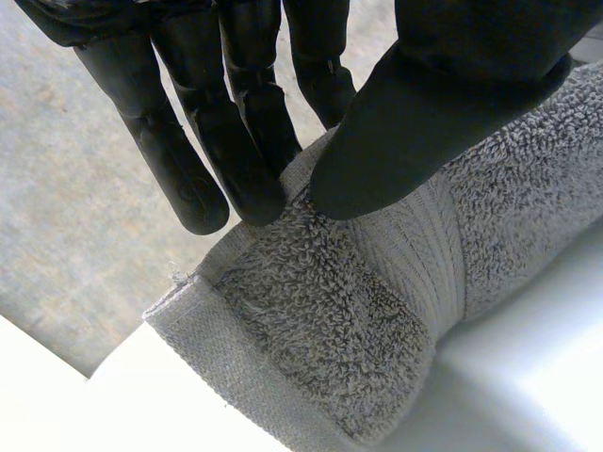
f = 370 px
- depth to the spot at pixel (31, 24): 60.4 cm
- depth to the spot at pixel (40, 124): 62.5 cm
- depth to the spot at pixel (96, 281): 68.7 cm
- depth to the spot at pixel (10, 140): 61.3 cm
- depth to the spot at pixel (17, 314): 65.0 cm
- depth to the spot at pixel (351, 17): 79.2 cm
